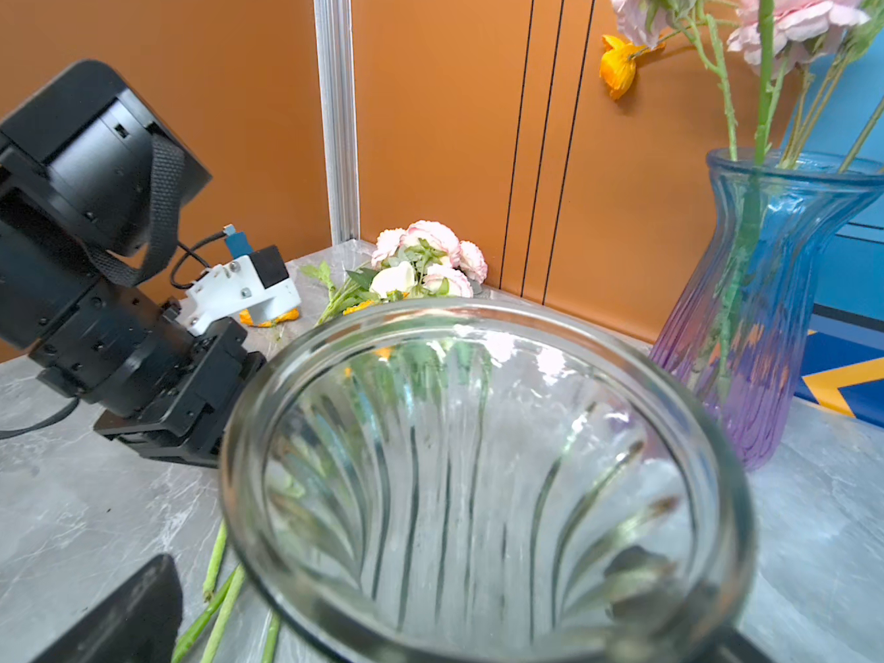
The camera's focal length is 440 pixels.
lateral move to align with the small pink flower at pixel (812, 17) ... 27.9 centimetres to the right
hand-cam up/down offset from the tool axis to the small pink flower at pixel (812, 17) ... 12.4 centimetres up
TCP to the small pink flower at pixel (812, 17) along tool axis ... 28.3 centimetres
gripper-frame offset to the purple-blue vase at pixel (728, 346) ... 24.7 centimetres to the right, 7.6 centimetres down, 22.1 centimetres forward
